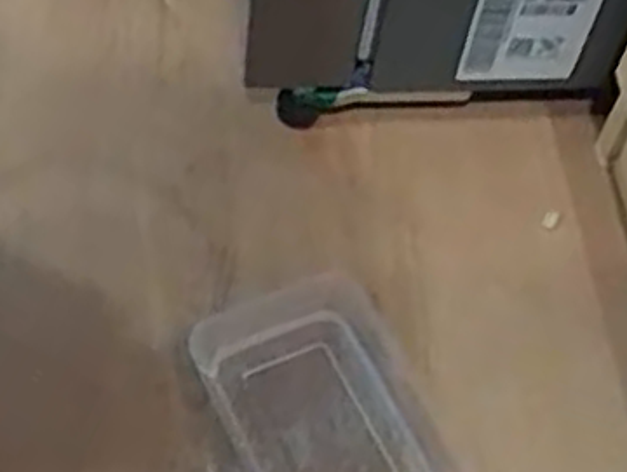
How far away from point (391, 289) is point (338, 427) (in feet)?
0.32

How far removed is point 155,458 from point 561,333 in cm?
26.6

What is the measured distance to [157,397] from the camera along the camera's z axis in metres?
0.65

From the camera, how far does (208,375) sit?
62.7 centimetres

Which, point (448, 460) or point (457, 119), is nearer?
point (448, 460)

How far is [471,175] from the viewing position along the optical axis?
2.484ft

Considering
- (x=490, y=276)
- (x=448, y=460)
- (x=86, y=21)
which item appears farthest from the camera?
(x=86, y=21)

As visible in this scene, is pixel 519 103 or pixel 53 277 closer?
pixel 53 277

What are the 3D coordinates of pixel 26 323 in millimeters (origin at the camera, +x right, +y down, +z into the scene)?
(-172, 52, 664)

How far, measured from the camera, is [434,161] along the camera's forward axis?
76.2cm

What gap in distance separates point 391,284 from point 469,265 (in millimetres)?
56

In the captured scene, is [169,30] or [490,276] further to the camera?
[169,30]

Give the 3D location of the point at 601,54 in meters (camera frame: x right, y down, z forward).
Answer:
(0.193, -0.121, 0.758)

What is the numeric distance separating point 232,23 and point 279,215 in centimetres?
15.9

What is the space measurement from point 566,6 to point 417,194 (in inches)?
6.00

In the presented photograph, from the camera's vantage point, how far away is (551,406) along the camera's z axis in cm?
67.7

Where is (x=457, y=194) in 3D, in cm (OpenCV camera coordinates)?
(9.5, -2.8, 74.6)

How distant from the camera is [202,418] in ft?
2.13

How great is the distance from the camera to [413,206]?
737 millimetres

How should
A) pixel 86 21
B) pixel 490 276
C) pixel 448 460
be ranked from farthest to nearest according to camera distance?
pixel 86 21
pixel 490 276
pixel 448 460

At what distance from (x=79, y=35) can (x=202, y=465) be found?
333mm

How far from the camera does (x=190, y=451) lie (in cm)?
63.3

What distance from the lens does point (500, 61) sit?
0.75m
